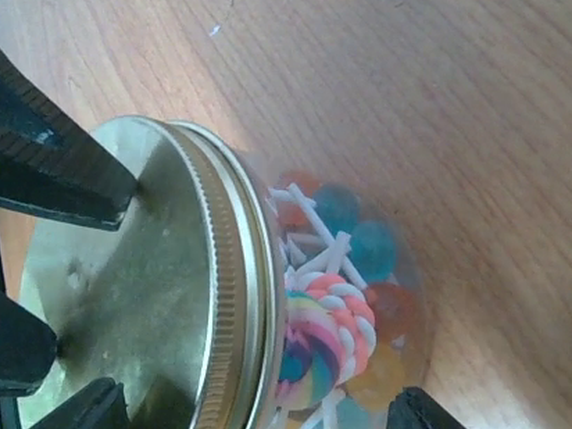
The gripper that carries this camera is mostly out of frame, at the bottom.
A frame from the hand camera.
Query: How much further along its pointing direction must the tool tip go to reach the level of the lid at pixel (x=163, y=306) in centimeters? Tell me briefly.
Result: About 0.9 cm, forward only.
Query: Does reaching the lid at pixel (x=163, y=306) mean moving the hand left or right? Tell me briefly.
Result: I'd say left.
Query: As viewed from the wrist camera, by how much is the lid at pixel (x=163, y=306) above or below the gripper's line in centimeters? Tell me briefly.
Result: Offset is 1.7 cm up.
